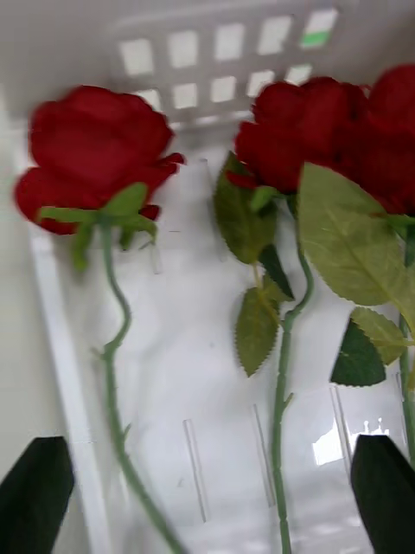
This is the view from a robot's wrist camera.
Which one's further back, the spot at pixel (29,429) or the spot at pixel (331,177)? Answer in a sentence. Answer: Measured from the camera, the farther of the spot at pixel (29,429) and the spot at pixel (331,177) is the spot at pixel (29,429).
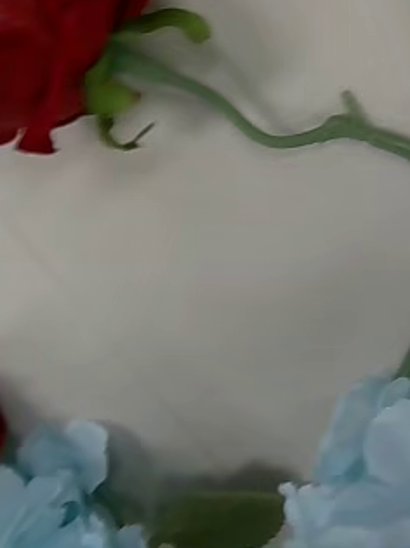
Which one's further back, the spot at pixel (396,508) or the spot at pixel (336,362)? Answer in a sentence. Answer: Measured from the camera, the farther of the spot at pixel (396,508) and the spot at pixel (336,362) is the spot at pixel (336,362).
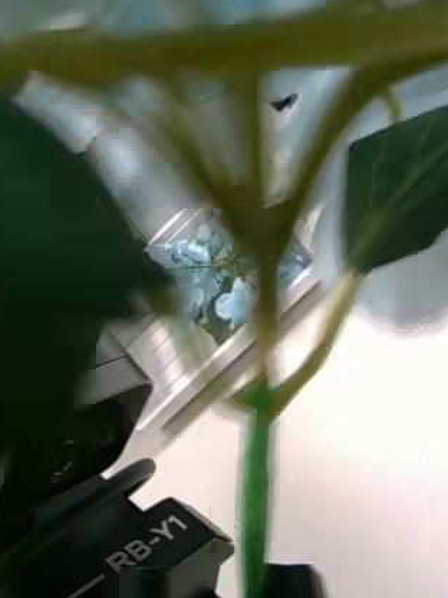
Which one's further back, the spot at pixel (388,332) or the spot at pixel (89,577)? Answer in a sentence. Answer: Measured from the camera, the farther of the spot at pixel (388,332) and the spot at pixel (89,577) is the spot at pixel (388,332).
